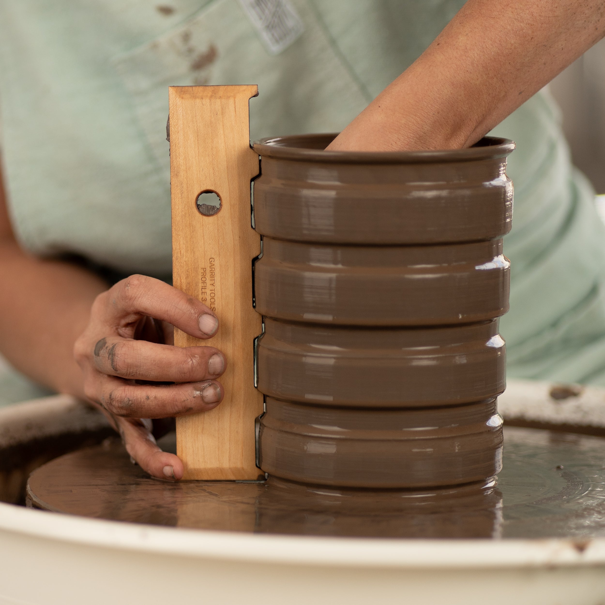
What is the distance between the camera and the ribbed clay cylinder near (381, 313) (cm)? approximately 66.0 cm
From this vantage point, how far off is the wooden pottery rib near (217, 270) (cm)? approximately 73.1 cm
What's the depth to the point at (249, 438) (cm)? approximately 73.8 cm
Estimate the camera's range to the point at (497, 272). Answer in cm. approximately 68.5 cm
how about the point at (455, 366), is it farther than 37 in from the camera no
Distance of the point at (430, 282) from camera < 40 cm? no
